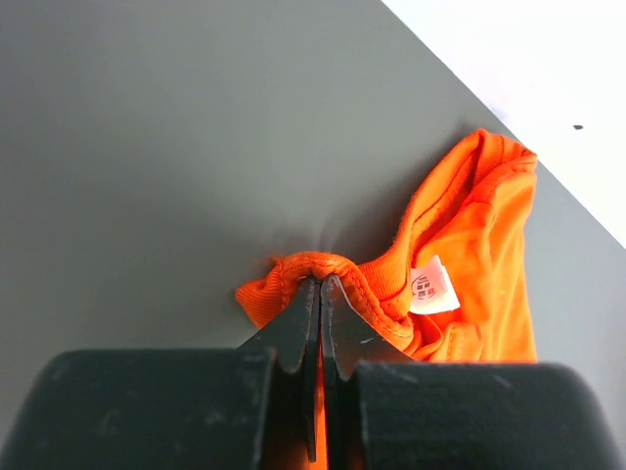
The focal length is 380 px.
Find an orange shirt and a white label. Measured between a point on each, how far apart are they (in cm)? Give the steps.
Orange shirt: at (474, 225), depth ≈ 19.0 cm
White label: at (432, 286), depth ≈ 17.4 cm
Offset in the image plane ≈ 3.8 cm
Depth offset = 19.0 - 17.4 = 1.6 cm
Distance = √(offset in the image plane² + depth offset²) = √(3.8² + 1.6²) = 4.1 cm
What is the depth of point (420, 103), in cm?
18.6
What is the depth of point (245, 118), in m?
0.131
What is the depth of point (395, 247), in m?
0.168
